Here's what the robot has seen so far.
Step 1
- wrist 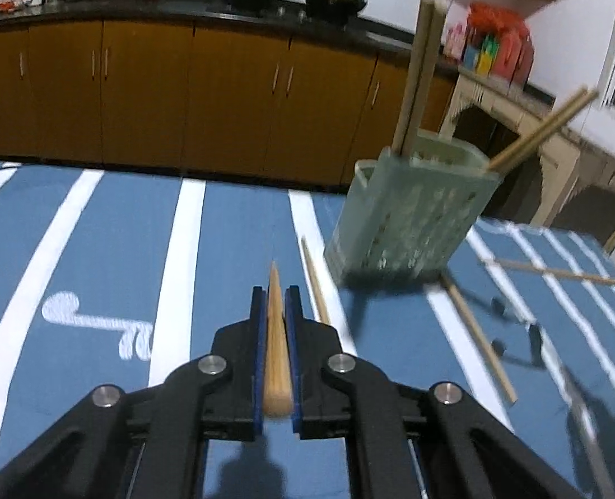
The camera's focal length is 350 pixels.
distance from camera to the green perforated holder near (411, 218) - 28.6 centimeters
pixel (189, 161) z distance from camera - 144.7 centimeters
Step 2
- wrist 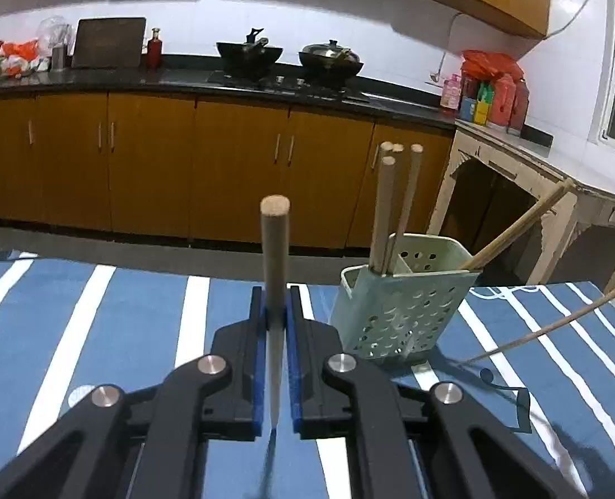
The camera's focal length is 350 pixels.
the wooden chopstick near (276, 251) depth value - 9.3 centimeters
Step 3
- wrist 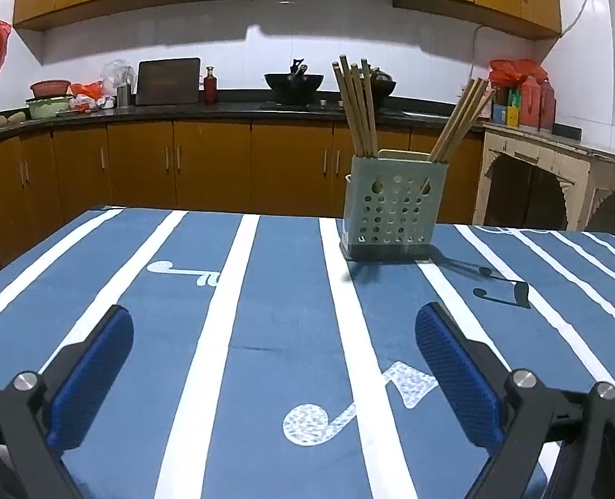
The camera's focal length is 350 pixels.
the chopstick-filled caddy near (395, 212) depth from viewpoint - 45.1 centimeters
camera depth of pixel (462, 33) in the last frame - 179.5 centimeters
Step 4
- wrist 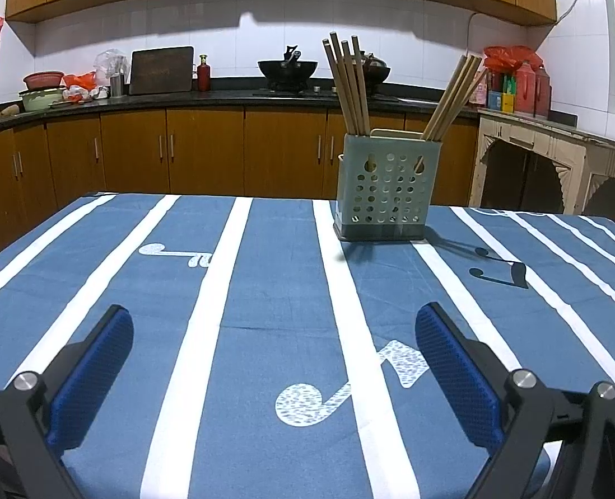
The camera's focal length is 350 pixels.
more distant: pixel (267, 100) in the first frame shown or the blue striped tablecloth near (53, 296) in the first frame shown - pixel (267, 100) in the first frame shown
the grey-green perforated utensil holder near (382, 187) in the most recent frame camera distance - 43.9 centimeters
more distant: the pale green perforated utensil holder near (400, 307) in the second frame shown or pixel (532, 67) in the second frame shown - pixel (532, 67) in the second frame shown
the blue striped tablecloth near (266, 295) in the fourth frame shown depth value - 34.2 centimeters
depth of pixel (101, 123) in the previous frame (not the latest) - 144.1 centimeters
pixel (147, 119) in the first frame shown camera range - 126.6 centimeters
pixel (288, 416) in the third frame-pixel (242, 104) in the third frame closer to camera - pixel (288, 416) in the third frame
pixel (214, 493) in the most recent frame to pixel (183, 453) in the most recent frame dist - 3.5 centimeters
